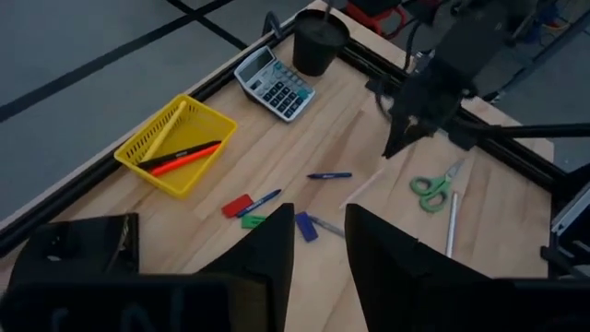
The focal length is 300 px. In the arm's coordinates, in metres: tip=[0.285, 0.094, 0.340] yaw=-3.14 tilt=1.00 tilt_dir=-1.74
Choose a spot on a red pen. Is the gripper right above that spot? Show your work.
Red pen: at (181, 161)
Where the gripper would land: below the image
Error right in the image ≈ -0.120 m
Error up in the image ≈ 0.238 m
Image right, in the arm's axes = (cos(yaw), sin(yaw)) = (cos(-3.14), sin(-3.14)) = (-1.000, -0.002)
Image up, in the arm's axes = (-sin(yaw), cos(yaw)) = (0.002, -1.000)
Move = error right × image right + error up × image up = -0.120 × (-1.000, -0.002) + 0.238 × (0.002, -1.000) = (0.120, -0.238) m
Target = tip + move = (0.285, 0.094) + (0.120, -0.238) = (0.405, -0.144) m
Length of the move = √(0.120² + (-0.238)²) = 0.267 m
Lined up (within 0.02 m)? 0.267 ≥ 0.02, so no
